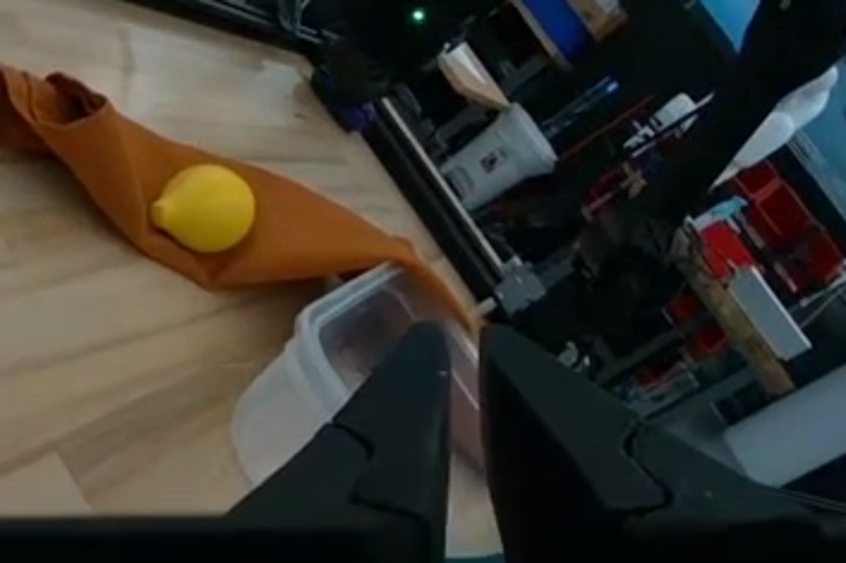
Carrying the orange cloth at x=44, y=118 to the yellow fruit at x=204, y=207 means a horizontal move to the right in the frame.
The way the yellow fruit at x=204, y=207 must go, vertically in the frame, to land at the orange cloth at x=44, y=118 is up.
